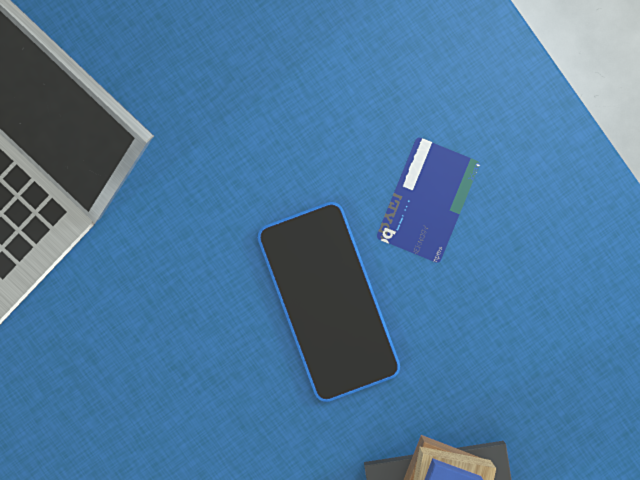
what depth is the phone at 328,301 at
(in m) 1.72 m
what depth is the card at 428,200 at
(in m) 1.72 m
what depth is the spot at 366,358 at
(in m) 1.72 m
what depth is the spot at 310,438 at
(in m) 1.72 m
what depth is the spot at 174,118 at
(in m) 1.72 m
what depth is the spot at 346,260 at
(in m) 1.71 m
